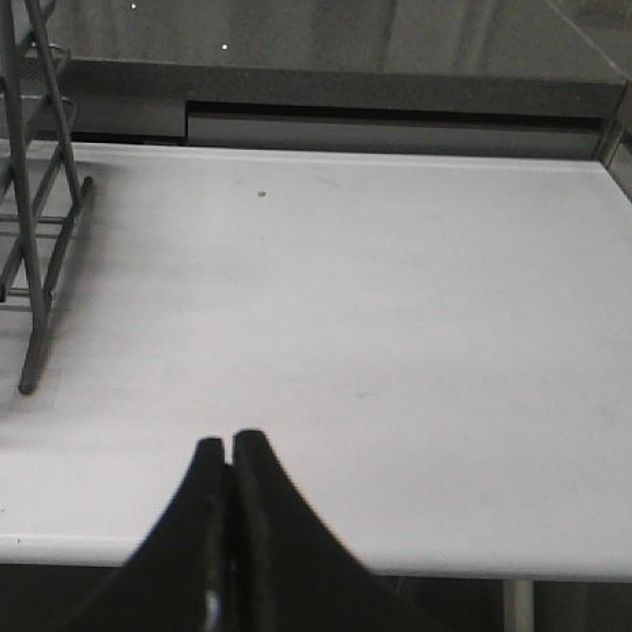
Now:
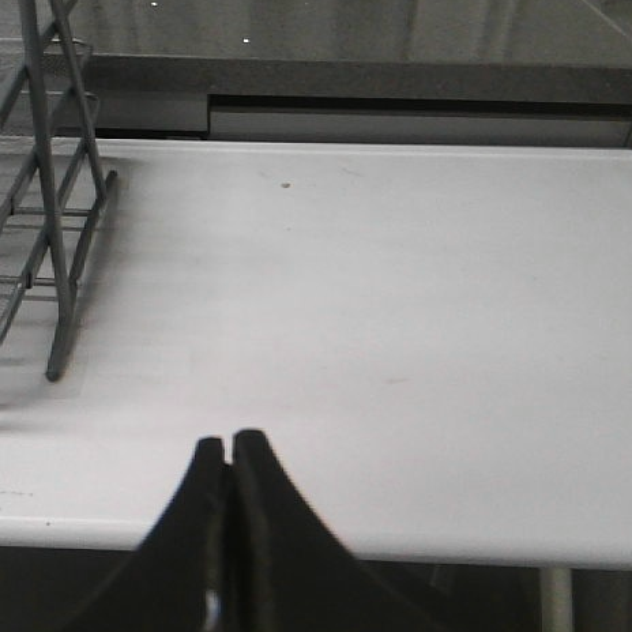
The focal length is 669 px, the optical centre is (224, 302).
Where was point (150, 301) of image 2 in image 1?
[126, 311]
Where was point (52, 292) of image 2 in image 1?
[26, 302]
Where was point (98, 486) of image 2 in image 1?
[72, 502]
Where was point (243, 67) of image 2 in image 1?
[220, 74]
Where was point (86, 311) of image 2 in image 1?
[60, 322]
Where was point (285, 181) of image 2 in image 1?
[261, 190]
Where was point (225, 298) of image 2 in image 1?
[201, 309]
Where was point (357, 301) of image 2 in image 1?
[332, 313]
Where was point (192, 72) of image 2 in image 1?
[170, 78]
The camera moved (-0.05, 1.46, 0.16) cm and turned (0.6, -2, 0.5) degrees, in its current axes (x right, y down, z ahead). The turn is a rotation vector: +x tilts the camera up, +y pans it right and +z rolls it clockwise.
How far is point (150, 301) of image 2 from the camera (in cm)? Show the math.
Same point in image 1: (126, 311)
Lens distortion: small
Without the rotation = (126, 311) rotated by (-0.6, 2, -0.5) degrees = (150, 319)
Parallax in y = 319 - 301 = 18 px
Pixels from centre = 319 - 302 = 17 px
Depth = (focal length * move down - pixels from centre * move ahead) / parallax = (669 * 1.46 - 17 * 0.16) / 18 = (976.74 - 2.72) / 18 = 974.02 / 18 = 54.1 cm
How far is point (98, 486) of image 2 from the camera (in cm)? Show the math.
Same point in image 1: (72, 502)
Lens distortion: small
Without the rotation = (72, 502) rotated by (-0.6, 2, -0.5) degrees = (98, 509)
Parallax in y = 509 - 486 = 23 px
Pixels from centre = 509 - 302 = 207 px
Depth = (focal length * move down - pixels from centre * move ahead) / parallax = (669 * 1.46 - 207 * 0.16) / 23 = (976.74 - 33.12) / 23 = 943.62 / 23 = 41.0 cm
